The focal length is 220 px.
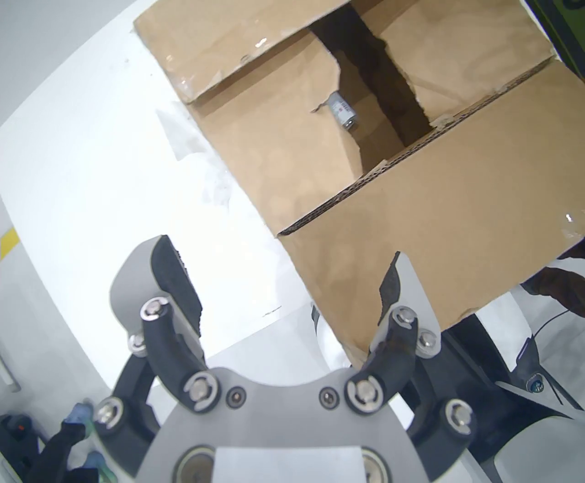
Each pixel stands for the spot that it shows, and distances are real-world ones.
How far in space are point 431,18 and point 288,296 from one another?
0.37m

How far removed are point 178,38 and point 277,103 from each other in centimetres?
10.7

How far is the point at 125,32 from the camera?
333 mm

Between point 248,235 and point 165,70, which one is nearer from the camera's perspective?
point 165,70

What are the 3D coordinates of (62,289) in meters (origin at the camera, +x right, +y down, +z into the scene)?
(-0.414, 0.086, 0.381)

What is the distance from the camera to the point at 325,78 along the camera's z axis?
17.7 centimetres

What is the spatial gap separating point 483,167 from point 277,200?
16.3cm

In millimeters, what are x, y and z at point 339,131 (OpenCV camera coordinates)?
(46, -94, 182)

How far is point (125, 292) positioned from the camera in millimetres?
80

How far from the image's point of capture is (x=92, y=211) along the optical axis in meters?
0.36

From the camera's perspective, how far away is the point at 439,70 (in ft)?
0.65

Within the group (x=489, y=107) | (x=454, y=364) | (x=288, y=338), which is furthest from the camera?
(x=288, y=338)

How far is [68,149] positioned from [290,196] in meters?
0.44

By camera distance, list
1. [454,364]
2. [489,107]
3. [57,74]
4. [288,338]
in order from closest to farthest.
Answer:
[489,107] < [57,74] < [454,364] < [288,338]

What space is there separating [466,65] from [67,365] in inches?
69.76

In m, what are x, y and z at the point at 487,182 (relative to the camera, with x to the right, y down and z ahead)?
(0.154, -0.046, 0.157)

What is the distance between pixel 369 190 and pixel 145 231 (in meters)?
0.36

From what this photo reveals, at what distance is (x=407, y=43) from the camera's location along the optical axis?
19.9 centimetres

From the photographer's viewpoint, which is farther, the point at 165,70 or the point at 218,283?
the point at 218,283

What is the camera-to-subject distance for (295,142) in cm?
18.4

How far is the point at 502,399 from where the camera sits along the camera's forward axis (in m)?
0.54

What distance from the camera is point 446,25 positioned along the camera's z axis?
185 millimetres

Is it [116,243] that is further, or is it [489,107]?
[116,243]
